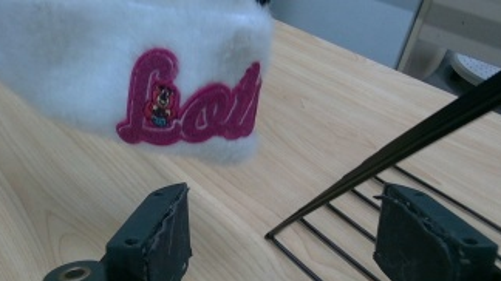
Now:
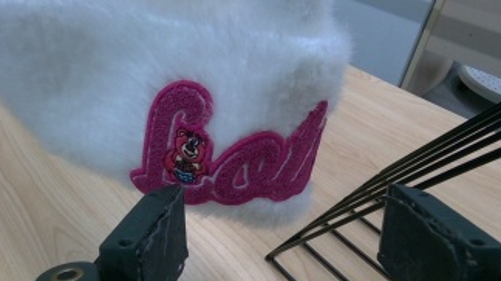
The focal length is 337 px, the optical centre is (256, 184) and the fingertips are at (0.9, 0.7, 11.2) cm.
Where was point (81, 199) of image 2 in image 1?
[73, 183]
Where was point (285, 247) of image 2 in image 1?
[283, 225]
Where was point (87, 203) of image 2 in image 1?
[79, 185]
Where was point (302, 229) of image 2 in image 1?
[300, 206]
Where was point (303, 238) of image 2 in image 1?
[300, 214]
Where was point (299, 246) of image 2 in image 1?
[296, 222]
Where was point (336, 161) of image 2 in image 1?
[334, 141]
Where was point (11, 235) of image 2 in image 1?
[1, 219]
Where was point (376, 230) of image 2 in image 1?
[375, 207]
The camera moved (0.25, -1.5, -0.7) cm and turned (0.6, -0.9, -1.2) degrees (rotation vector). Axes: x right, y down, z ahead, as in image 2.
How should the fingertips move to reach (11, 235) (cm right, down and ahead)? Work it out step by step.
Match in image 1: (1, 219)
Lens distortion: small
Corrected for the turn = (1, 219) rotated by (-0.6, 0.9, 1.2) degrees = (8, 217)
Shift in y = 217 - 235 = -18 px
Pixels from centre = 217 - 184 = 33 px
Depth = (focal length · move down - pixels from centre · move ahead) / shift = (337 · (-1.5) - 33 · (-0.7)) / (-18) = (-505.5 - (-23.1)) / (-18) = -482.4 / (-18) = 26.8 cm
Right of the camera = (x - centre x) · depth / focal length = (11 - 256) · 26.8 / 337 = -19.5 cm
Down from the camera = (y - centre y) · depth / focal length = (235 - 184) · 26.8 / 337 = 4.1 cm
Offset = (right, down, depth) - fingertips = (-19.5, 4.1, 26.8) - (0.9, 0.7, 11.2) = (-20.4, 3.4, 15.6) cm
Would closing now pinch that exact spot? no
